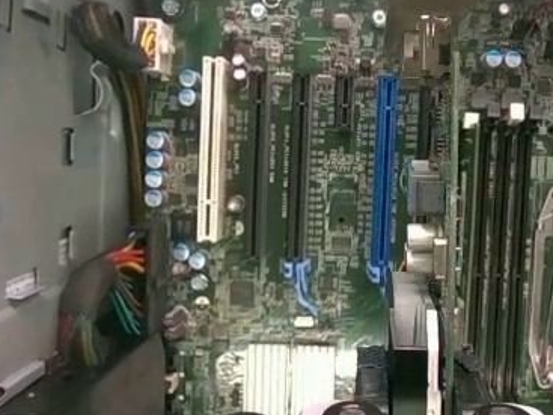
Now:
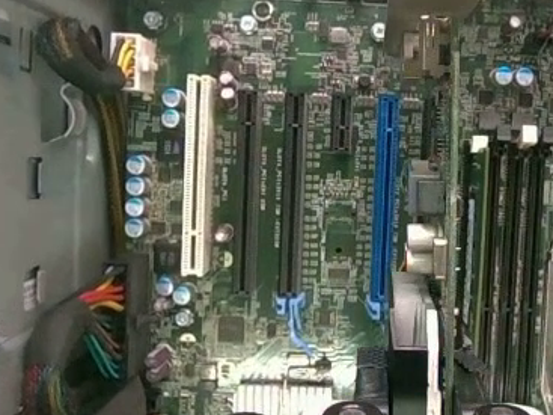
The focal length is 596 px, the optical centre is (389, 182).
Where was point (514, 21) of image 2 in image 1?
[503, 8]
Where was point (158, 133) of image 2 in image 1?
[176, 111]
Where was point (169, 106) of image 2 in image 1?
[186, 86]
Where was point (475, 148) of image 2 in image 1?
[467, 124]
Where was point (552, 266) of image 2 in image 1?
[539, 235]
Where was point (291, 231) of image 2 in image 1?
[297, 202]
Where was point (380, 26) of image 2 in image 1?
[380, 13]
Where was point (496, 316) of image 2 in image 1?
[487, 281]
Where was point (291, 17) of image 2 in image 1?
[298, 4]
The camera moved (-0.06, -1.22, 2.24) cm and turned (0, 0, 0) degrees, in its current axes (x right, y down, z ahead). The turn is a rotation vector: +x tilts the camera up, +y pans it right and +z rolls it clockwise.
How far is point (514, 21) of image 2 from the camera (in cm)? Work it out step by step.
Match in image 1: (503, 8)
Lens distortion: small
With the camera's turn undone = (503, 8) rotated by (0, 0, 0) degrees = (503, 8)
Disparity in y = 8 − 21 = -13 px
Pixels from centre = 8 − 182 = -174 px
Depth = (focal length × move down − pixels from centre × move ahead) ÷ disparity = (596 × (-1.22) − (-174) × 2.24) ÷ (-13) = (-727.12 − (-389.76)) ÷ (-13) = -337.36 ÷ (-13) = 26.0 cm
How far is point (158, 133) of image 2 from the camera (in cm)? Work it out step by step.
Match in image 1: (176, 111)
Lens distortion: small
With the camera's turn undone = (176, 111) rotated by (0, 0, 0) degrees = (176, 111)
Disparity in y = 111 − 133 = -22 px
Pixels from centre = 111 − 182 = -71 px
Depth = (focal length × move down − pixels from centre × move ahead) ÷ disparity = (596 × (-1.22) − (-71) × 2.24) ÷ (-22) = (-727.12 − (-159.04)) ÷ (-22) = -568.08 ÷ (-22) = 25.8 cm
